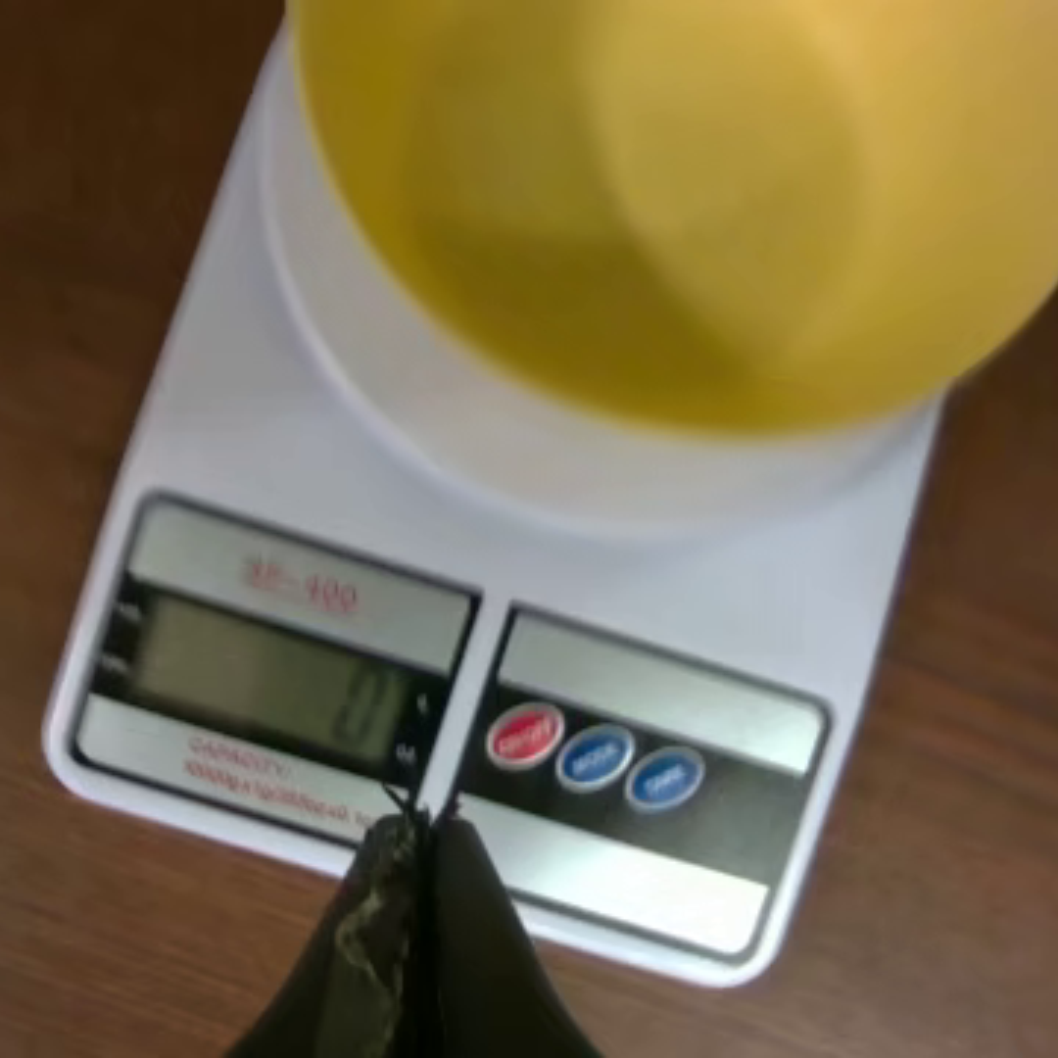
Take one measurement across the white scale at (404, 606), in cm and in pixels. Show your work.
Real size ~ 15.2 cm
Edges: (145, 405), (874, 652)
Size in the image = sqrt((874 - 145)**2 + (652 - 405)**2) = 770 px
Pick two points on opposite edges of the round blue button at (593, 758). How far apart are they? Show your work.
Real size ~ 1.6 cm
Edges: (560, 775), (634, 738)
Size in the image = sqrt((634 - 560)**2 + (775 - 738)**2) = 83 px
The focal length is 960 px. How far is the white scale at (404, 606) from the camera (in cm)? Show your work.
Distance from the camera = focal length * real size / size in the image = 960 * 15.2 / 770 = 19.0 cm
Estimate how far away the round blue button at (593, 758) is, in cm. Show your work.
Distance from the camera = focal length * real size / size in the image = 960 * 1.6 / 83 = 18.5 cm
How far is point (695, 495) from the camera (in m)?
0.178
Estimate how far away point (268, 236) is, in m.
0.178
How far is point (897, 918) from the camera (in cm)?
20.7
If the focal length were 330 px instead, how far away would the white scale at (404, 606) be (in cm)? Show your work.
Distance from the camera = focal length * real size / size in the image = 330 * 15.2 / 770 = 6.5 cm
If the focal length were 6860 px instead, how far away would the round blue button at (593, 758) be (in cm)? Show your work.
Distance from the camera = focal length * real size / size in the image = 6860 * 1.6 / 83 = 132.2 cm
